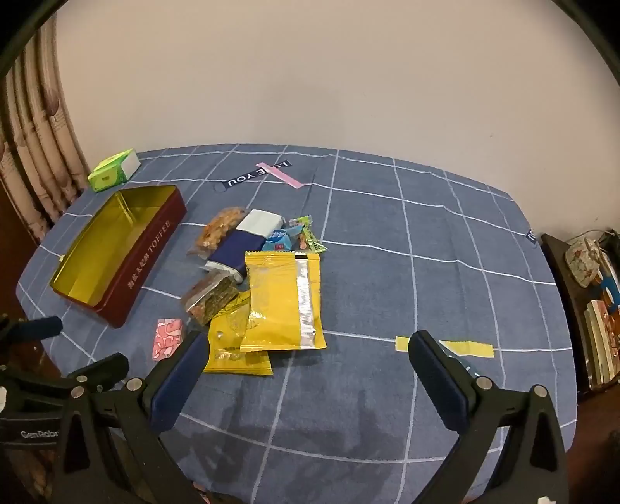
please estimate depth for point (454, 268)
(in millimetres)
About 289 mm.
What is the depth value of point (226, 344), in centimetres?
About 20.8 cm.
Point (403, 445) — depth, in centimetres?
About 16.0 cm.
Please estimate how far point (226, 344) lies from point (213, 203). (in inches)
About 10.2 in.
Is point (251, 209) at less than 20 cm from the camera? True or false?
False.
